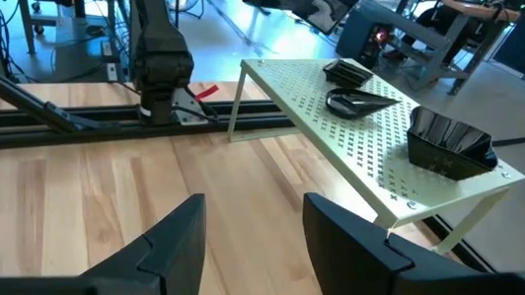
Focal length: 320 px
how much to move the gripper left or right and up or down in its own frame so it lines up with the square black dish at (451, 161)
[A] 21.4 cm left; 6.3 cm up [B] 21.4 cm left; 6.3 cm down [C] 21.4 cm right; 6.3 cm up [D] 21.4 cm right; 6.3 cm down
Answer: D
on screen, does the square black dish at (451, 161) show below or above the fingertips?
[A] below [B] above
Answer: B
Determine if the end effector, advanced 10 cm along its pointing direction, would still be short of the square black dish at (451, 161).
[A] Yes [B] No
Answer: A
